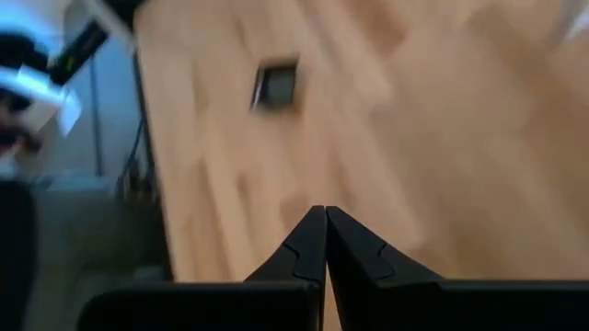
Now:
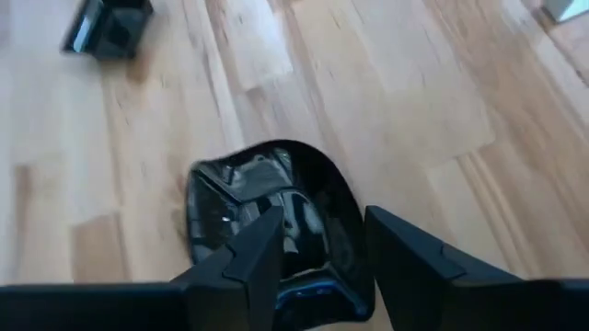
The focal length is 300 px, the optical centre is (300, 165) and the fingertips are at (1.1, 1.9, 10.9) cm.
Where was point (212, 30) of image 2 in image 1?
[337, 73]
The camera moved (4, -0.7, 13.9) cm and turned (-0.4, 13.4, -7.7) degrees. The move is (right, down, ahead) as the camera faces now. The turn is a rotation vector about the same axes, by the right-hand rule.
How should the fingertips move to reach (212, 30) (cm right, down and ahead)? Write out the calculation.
In image 1: (337, 73)
Lens distortion: small
With the camera's turn undone = (337, 73) rotated by (0.4, -13.4, 7.7) degrees = (279, 72)
Shift in x = 279 - 212 = 67 px
Pixels from centre = 279 - 300 = -21 px
Depth = (focal length * move right - pixels from centre * move ahead) / shift = (300 * 4 - (-21) * 13.9) / 67 = (1200 - (-291.9)) / 67 = 1491.9 / 67 = 22.3 cm
Right of the camera = (x - centre x) * depth / focal length = (212 - 300) * 22.3 / 300 = -6.5 cm
Down from the camera = (y - centre y) * depth / focal length = (30 - 165) * 22.3 / 300 = -10.0 cm
Offset = (right, down, depth) - fingertips = (-6.5, -10.0, 22.3) - (1.1, 1.9, 10.9) = (-7.6, -11.9, 11.4) cm
If I closed now, would that point be between the fingertips? no
